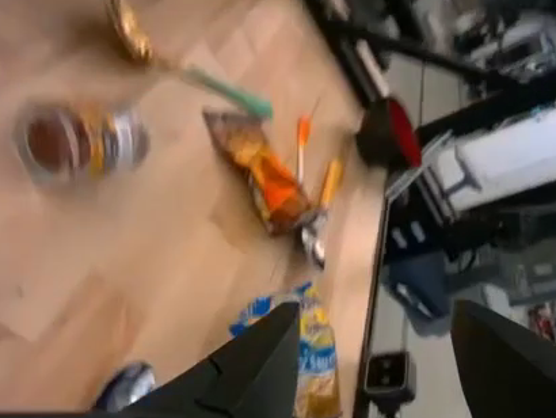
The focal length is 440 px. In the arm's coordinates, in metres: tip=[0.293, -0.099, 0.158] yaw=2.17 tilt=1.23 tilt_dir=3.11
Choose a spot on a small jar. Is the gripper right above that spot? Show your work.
Small jar: at (80, 140)
Spot straight below the gripper: (13, 391)
Offset right in the image ≈ -0.025 m (as if seen from straight overhead; perspective puts the point's pixel right of the landing spot)
Offset up in the image ≈ 0.109 m
Image right, in the arm's axes = (cos(yaw), sin(yaw)) = (cos(2.17), sin(2.17)) = (-0.564, 0.826)
Image up, in the arm's axes = (-sin(yaw), cos(yaw)) = (-0.826, -0.564)
Move = offset right * image right + offset up * image up = -0.025 * (-0.564, 0.826) + 0.109 * (-0.826, -0.564) = (-0.076, -0.082) m
Goal = tip + move = (0.293, -0.099) + (-0.076, -0.082) = (0.217, -0.181) m
Distance to move = sqrt((-0.076)^2 + (-0.082)^2) = 0.112 m
Lined up (within 0.02 m)? 0.112 >= 0.02, so no
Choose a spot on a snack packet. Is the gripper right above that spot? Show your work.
Snack packet: at (240, 140)
Spot straight below the gripper: (13, 391)
Offset right in the image ≈ 0.108 m
Offset up in the image ≈ 0.231 m
Image right, in the arm's axes = (cos(yaw), sin(yaw)) = (cos(2.17), sin(2.17)) = (-0.564, 0.826)
Image up, in the arm's axes = (-sin(yaw), cos(yaw)) = (-0.826, -0.564)
Move = offset right * image right + offset up * image up = 0.108 * (-0.564, 0.826) + 0.231 * (-0.826, -0.564) = (-0.252, -0.041) m
Goal = tip + move = (0.293, -0.099) + (-0.252, -0.041) = (0.041, -0.140) m
Distance to move = sqrt((-0.252)^2 + (-0.041)^2) = 0.255 m
Lined up (within 0.02 m)? 0.255 >= 0.02, so no
